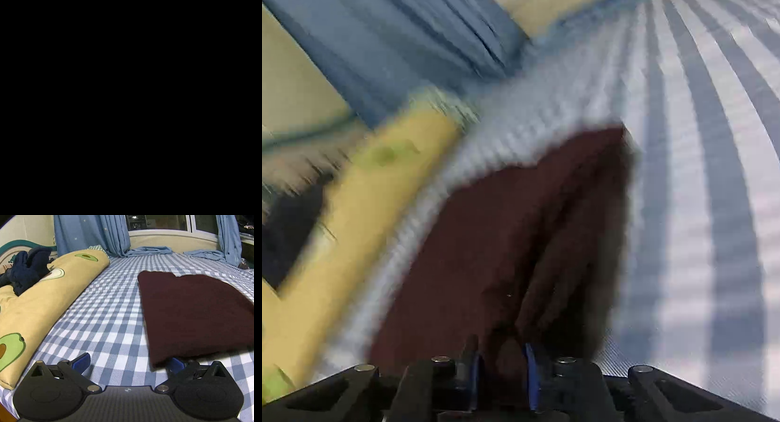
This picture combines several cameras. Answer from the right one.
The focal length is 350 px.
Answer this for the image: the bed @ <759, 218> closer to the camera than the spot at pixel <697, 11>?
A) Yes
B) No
A) Yes

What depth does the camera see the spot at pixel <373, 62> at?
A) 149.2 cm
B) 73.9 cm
A) 149.2 cm

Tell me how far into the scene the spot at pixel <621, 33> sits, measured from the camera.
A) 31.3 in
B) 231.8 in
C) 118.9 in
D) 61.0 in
A) 31.3 in

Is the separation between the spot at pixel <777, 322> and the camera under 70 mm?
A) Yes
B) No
B) No

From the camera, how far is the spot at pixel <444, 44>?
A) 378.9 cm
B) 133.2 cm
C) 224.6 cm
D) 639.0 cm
B) 133.2 cm

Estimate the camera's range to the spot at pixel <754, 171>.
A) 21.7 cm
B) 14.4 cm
A) 21.7 cm

